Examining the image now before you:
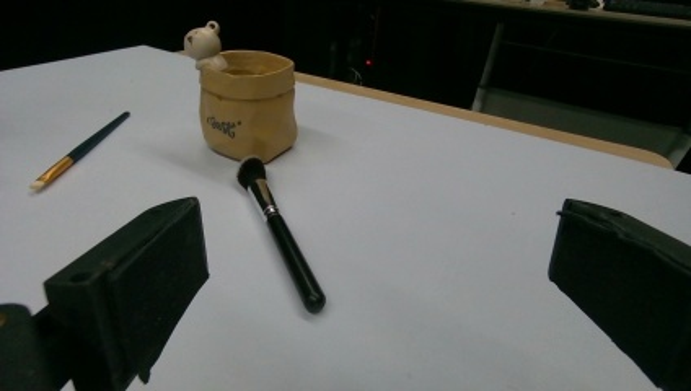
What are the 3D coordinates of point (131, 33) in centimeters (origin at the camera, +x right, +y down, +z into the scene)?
(-71.6, -54.3, 117.8)

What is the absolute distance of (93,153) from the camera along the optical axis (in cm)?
30.8

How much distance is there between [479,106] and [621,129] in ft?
1.740

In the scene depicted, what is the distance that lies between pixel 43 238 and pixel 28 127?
0.196 meters

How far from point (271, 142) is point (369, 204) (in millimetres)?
100

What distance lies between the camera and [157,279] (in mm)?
66

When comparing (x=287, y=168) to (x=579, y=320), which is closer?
(x=579, y=320)

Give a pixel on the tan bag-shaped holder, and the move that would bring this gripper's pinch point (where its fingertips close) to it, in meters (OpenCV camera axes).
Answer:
(246, 105), offset (-0.084, -0.076, 0.160)

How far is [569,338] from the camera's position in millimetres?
174

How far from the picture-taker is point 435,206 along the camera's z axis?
10.47 inches

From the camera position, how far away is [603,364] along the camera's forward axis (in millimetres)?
164

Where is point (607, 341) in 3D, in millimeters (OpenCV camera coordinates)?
(130, 72, 174)

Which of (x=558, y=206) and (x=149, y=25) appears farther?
(x=149, y=25)

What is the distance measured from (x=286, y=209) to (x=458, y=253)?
0.397ft

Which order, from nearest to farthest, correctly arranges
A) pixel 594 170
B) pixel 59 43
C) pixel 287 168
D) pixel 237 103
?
pixel 237 103 → pixel 287 168 → pixel 594 170 → pixel 59 43

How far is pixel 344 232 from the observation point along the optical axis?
23.7 cm

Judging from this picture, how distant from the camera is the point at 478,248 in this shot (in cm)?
22.7

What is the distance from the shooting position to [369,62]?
2063 mm
